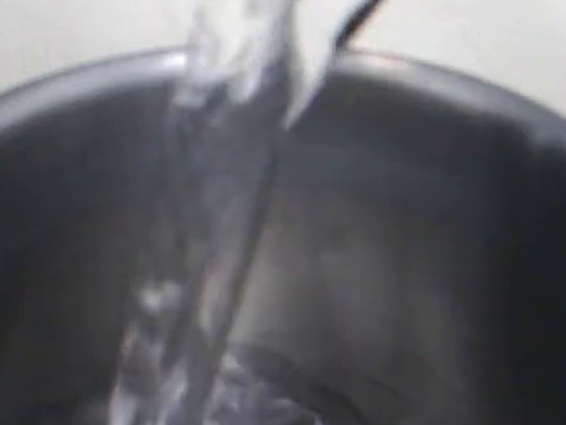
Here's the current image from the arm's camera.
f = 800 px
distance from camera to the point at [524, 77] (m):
0.268
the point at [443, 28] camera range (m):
0.293
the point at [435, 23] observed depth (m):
0.297
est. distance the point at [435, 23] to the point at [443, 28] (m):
0.005
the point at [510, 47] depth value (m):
0.284
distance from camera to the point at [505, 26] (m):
0.297
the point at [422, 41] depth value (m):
0.285
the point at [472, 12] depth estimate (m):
0.306
